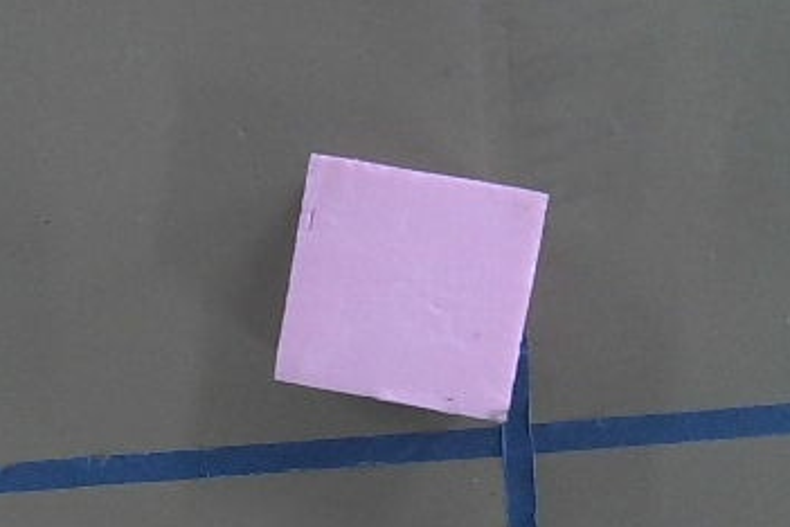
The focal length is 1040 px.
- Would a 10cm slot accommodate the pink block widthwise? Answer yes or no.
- yes
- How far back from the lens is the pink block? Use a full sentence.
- The distance between the lens and the pink block is 27cm.
